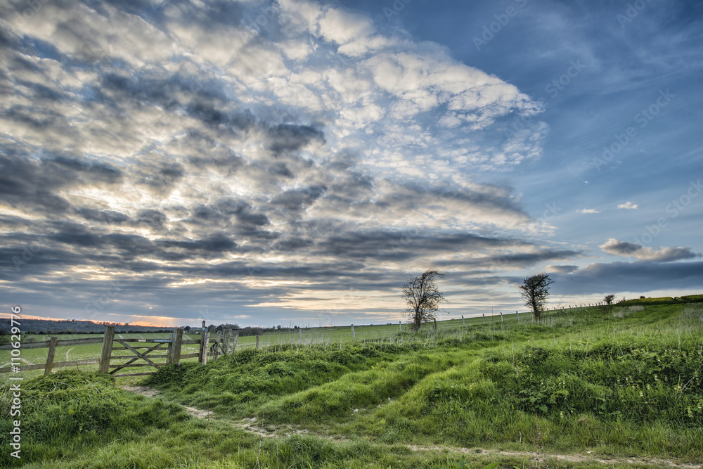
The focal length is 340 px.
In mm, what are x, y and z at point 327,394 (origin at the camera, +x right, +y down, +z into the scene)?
(-803, 5281, 11117)

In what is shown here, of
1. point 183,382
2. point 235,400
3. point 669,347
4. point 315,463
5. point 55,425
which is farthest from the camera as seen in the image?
point 183,382

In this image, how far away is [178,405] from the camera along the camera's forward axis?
1065cm

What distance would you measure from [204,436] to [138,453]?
1673 mm

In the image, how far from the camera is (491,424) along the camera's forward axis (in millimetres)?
8320

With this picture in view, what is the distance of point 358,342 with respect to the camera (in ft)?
76.2

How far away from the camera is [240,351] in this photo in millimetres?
19125

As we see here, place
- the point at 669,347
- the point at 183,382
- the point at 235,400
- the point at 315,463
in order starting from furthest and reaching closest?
1. the point at 183,382
2. the point at 235,400
3. the point at 669,347
4. the point at 315,463

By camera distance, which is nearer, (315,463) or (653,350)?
(315,463)

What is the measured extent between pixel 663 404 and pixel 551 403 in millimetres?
2370

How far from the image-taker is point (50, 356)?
48.0 ft

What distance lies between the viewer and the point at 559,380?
9.47 m

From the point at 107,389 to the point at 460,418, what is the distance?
34.6 ft

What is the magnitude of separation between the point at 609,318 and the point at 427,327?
20.7m

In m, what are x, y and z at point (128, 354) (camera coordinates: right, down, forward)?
(-11.11, 5.98, 16.72)

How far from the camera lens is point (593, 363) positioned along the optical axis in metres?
9.93

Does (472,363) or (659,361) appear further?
(472,363)

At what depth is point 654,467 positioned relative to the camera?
5859mm

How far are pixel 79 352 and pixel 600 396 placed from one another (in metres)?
40.1

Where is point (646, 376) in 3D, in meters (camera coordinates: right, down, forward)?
(7.81, 3.76, 8.89)

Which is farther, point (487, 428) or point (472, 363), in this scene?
point (472, 363)

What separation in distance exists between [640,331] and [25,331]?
33.1m

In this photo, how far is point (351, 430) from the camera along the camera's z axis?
8945 mm
